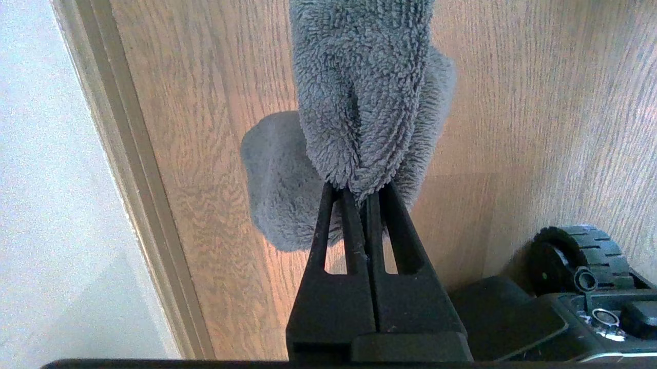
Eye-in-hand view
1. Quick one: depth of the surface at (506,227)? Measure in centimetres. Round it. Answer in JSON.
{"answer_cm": 53}
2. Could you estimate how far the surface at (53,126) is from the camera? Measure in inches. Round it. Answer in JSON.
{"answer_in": 13}
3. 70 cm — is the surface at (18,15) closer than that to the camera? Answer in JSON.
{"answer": true}
